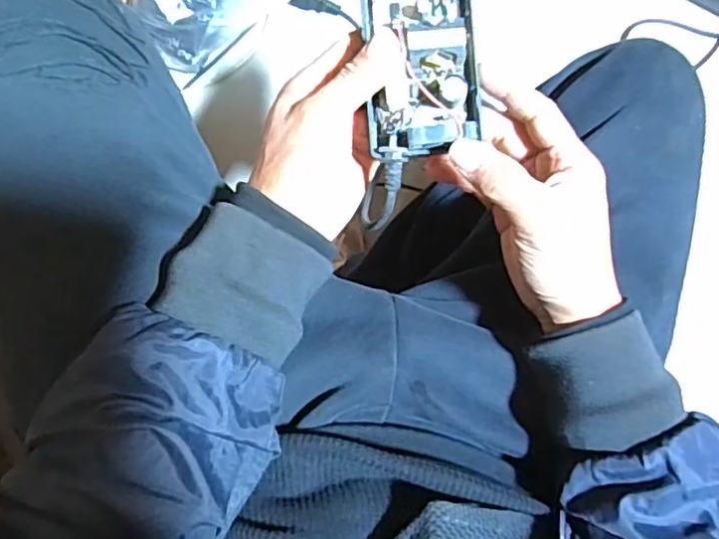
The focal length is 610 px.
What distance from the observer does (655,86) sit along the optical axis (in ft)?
1.471

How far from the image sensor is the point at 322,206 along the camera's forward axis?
14.74 inches

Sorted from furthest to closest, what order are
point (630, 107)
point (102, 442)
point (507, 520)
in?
point (630, 107) → point (507, 520) → point (102, 442)

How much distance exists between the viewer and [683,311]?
1.013 metres

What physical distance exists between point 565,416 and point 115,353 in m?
0.252

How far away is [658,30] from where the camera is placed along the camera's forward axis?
79.9 cm

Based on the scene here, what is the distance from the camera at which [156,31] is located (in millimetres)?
708

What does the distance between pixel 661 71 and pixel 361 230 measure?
43.2 cm

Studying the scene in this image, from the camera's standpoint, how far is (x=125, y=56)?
364mm

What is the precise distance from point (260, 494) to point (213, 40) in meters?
0.597

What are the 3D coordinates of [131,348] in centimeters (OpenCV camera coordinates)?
(-11.4, 3.8, 31.9)

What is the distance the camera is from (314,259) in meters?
0.370

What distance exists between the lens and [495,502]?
366mm

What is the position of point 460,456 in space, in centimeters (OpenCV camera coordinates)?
(6.7, 12.0, 40.9)

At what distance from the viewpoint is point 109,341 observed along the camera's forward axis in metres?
0.325

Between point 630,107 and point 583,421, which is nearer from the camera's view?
point 583,421

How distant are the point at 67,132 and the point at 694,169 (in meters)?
0.448

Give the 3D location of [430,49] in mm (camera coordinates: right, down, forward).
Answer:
(42, -130, 350)

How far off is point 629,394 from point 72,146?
0.339m

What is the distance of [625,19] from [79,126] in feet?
2.393

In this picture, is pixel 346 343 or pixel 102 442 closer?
pixel 102 442

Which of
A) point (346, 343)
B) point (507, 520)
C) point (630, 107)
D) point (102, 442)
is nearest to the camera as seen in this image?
point (102, 442)
